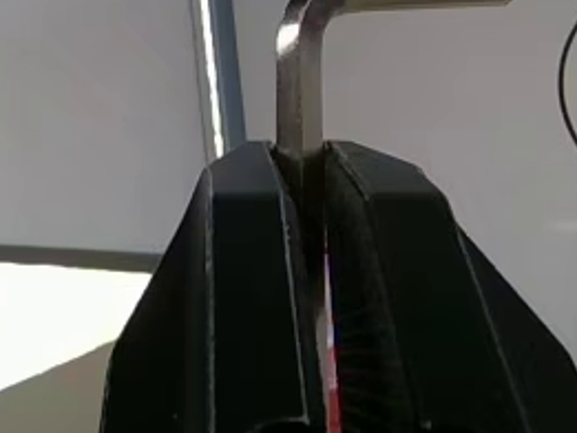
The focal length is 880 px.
<question>Find the distance between the hex key @ (299,74) and the camera. In inches, please. No need to be exact.</question>
<answer>4 inches</answer>
<question>How far is the surface at (244,334) from where the picture was taken? In inches, please. No need to be exact.</question>
<answer>3 inches</answer>
<question>The surface at (58,228) vs the surface at (292,418): is the first one farther from the camera?</question>
<answer>Yes</answer>
<question>What's the spatial distance between the hex key @ (299,74) and the surface at (58,228)? In inches, please. No need to be exact.</question>
<answer>34 inches</answer>
